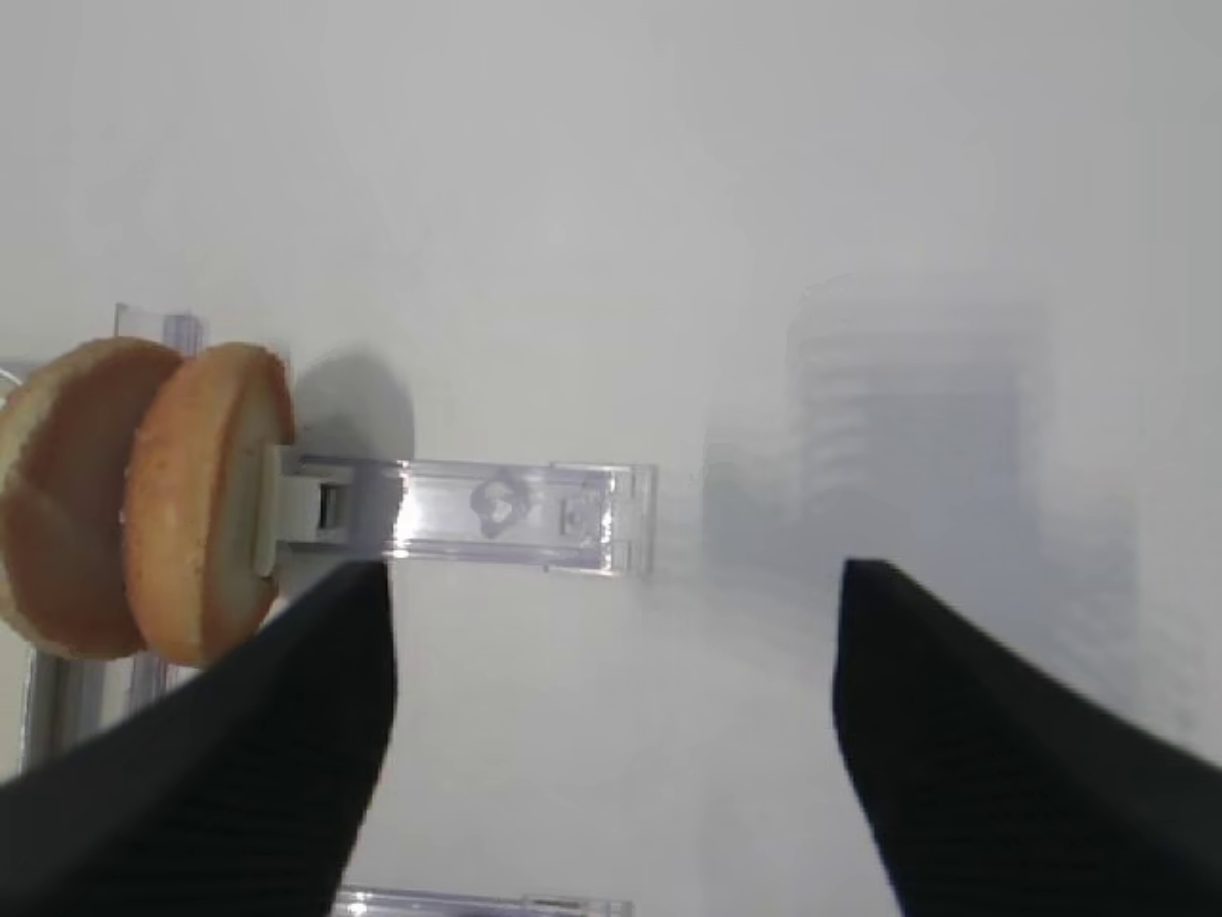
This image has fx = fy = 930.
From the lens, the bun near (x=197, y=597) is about 0.24 m away.
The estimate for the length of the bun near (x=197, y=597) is 0.09 m.
